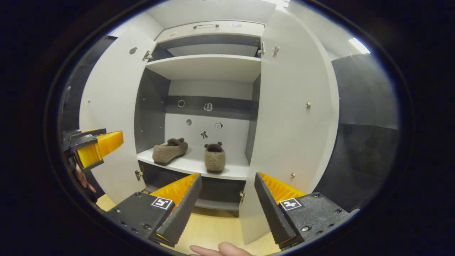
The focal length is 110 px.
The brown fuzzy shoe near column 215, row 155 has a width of 6.8 centimetres.
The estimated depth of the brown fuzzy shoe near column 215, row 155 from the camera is 35.3 centimetres.
